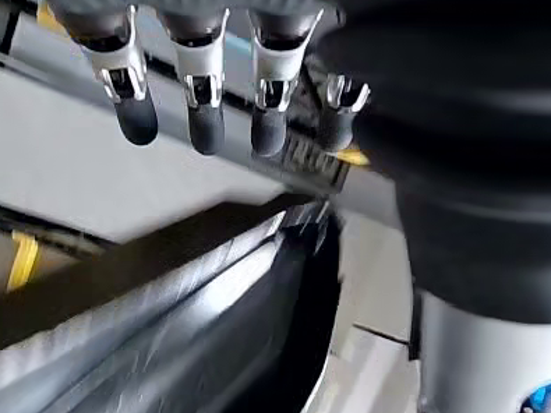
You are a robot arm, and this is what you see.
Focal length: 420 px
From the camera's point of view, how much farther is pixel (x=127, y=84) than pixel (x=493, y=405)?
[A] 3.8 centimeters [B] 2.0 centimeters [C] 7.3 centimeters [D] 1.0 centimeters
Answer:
[C]
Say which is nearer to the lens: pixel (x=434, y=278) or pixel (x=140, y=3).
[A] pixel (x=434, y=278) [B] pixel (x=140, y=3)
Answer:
[A]
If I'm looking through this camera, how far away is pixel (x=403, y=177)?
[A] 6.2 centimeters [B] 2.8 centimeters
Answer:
[A]
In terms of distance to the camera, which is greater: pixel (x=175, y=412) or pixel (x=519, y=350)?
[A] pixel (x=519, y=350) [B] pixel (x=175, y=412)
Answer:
[B]
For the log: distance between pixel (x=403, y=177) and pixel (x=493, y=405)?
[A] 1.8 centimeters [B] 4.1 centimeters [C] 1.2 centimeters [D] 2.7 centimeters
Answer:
[B]
